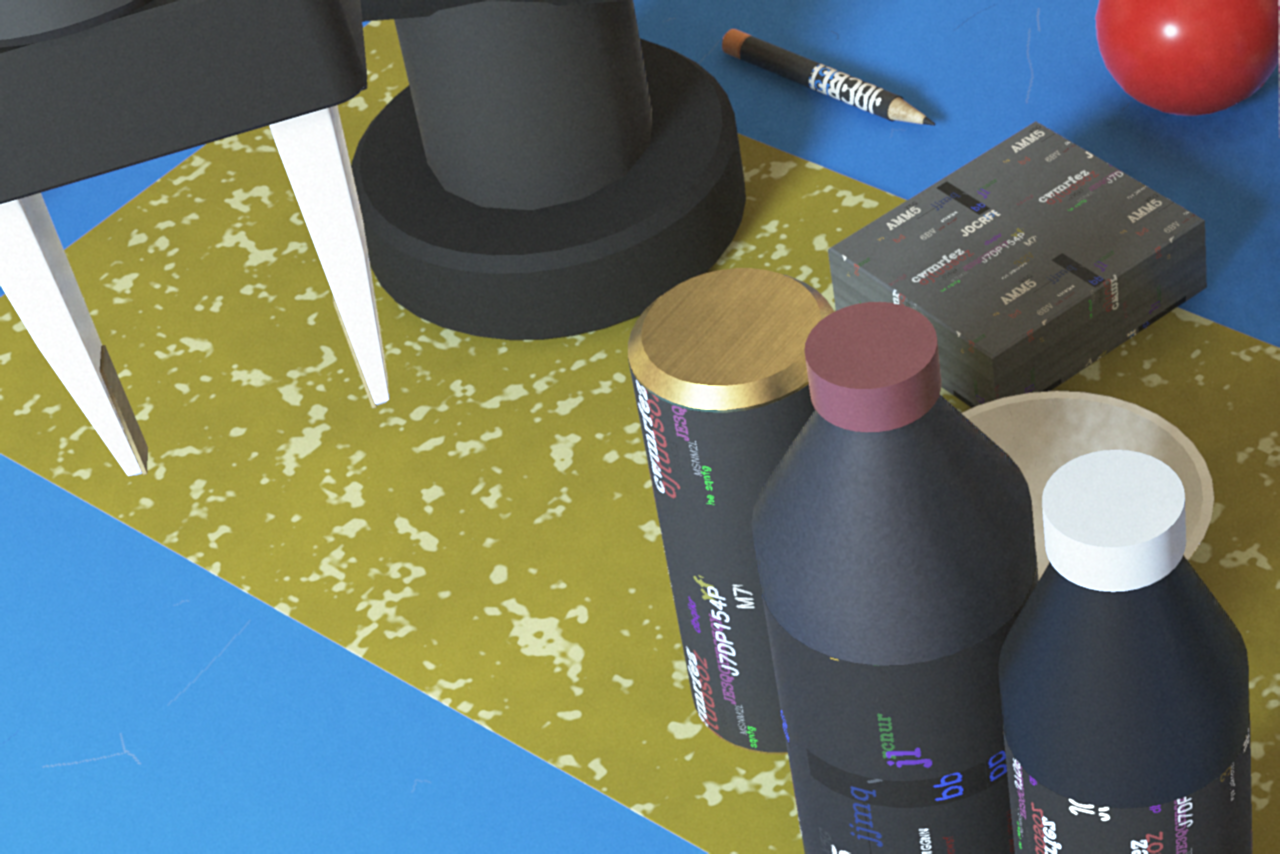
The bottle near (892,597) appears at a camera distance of 28.5 inches.
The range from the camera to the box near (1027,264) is 37.5 inches.
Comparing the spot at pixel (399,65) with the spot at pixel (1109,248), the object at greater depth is the spot at pixel (399,65).
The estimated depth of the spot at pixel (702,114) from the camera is 40.2 inches.
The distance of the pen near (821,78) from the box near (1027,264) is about 5.9 inches.
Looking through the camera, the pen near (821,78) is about 42.3 inches away.
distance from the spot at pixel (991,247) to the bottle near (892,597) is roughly 10.3 inches
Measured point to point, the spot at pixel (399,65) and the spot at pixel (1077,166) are 10.5 inches apart.
